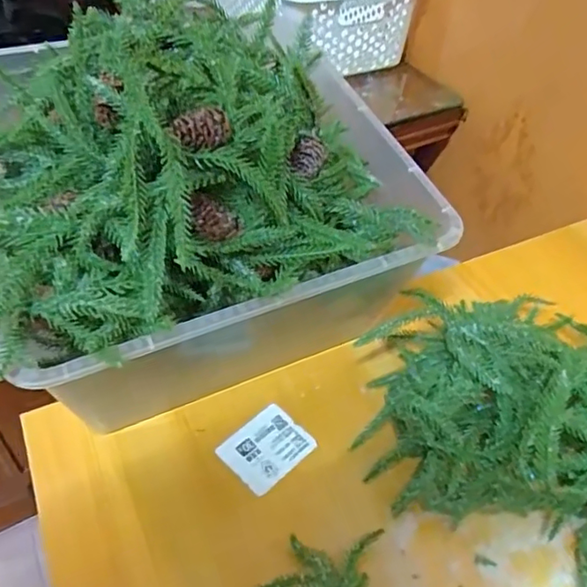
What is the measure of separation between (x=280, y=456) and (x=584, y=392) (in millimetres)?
226

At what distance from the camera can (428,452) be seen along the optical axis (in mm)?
388

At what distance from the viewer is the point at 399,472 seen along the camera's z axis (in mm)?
408

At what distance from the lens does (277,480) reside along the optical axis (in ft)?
1.342

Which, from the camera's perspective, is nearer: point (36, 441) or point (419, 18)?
point (36, 441)

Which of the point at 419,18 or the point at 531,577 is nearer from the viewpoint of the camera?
the point at 531,577

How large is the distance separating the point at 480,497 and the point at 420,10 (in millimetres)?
651

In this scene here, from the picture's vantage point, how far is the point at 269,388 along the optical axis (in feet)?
1.509

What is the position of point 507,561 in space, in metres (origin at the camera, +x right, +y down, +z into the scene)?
(0.138, 0.173, 0.372)

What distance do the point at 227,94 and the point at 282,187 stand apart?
0.061 m

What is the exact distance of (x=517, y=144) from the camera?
0.706 metres

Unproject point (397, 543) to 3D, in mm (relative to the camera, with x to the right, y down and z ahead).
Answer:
(67, 162, 377)

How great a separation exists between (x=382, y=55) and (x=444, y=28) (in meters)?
0.089

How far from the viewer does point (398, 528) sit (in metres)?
0.382

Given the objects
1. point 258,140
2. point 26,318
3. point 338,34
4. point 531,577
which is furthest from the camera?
point 338,34

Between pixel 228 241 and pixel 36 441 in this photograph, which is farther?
pixel 36 441

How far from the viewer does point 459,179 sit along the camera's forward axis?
2.652ft

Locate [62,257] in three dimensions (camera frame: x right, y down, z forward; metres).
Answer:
(-0.122, -0.019, 0.307)

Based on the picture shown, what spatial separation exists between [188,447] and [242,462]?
4.1cm

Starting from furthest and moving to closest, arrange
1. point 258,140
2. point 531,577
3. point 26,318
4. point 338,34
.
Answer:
point 338,34
point 531,577
point 258,140
point 26,318

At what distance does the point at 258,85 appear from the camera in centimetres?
37.8

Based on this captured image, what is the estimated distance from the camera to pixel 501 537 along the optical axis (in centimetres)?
38.0

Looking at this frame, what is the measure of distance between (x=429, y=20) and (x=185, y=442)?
0.651 meters
